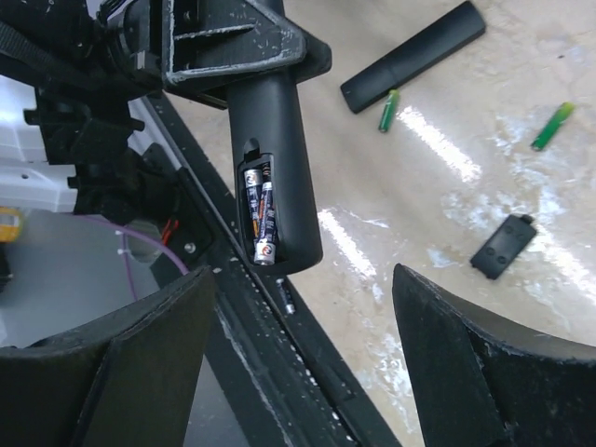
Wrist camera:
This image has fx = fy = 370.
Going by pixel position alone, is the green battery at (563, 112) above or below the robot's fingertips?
Above
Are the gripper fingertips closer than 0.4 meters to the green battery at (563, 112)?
Yes
